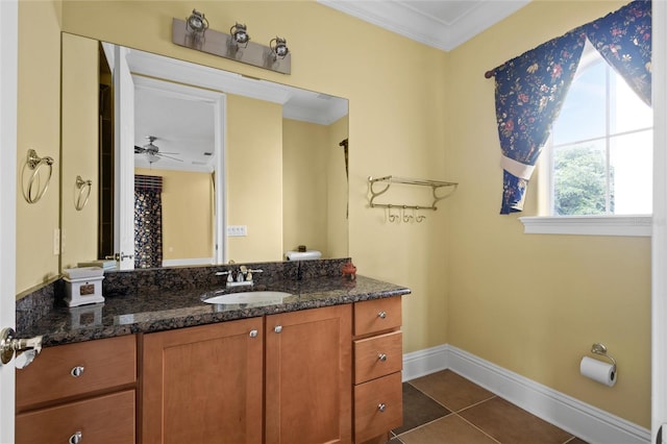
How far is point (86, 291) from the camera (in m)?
1.311
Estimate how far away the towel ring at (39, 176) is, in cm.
111.2
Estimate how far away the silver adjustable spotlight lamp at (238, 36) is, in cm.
177.2
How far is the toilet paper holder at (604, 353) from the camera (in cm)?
170.1
